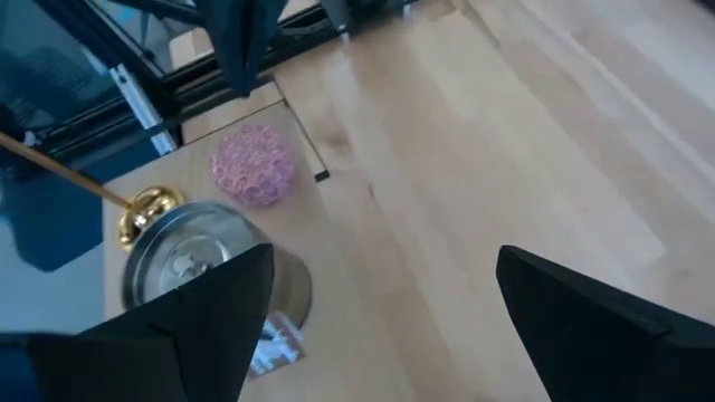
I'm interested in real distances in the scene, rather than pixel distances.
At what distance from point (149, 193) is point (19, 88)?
107.4 centimetres

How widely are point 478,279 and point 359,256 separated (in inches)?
5.20

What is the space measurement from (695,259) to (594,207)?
0.308ft

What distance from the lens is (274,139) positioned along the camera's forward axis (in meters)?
0.28

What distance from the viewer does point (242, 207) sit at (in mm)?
302

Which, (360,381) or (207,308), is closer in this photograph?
(207,308)

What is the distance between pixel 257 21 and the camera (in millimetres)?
197

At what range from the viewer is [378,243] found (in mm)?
419

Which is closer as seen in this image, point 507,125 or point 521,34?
point 507,125

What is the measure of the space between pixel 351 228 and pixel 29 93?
1158 mm

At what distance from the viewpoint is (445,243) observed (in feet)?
1.32

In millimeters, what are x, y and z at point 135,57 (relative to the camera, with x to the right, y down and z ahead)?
(-314, -202, 511)

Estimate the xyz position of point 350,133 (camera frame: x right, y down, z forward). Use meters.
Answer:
(-0.008, -0.090, 0.496)

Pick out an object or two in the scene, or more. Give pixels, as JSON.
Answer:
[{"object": "silver holder", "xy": [207, 268]}]

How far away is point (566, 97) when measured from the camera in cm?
44.6

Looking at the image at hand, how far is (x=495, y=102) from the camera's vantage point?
0.47 m

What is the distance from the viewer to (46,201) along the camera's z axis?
3.244 ft

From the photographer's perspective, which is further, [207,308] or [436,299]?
[436,299]
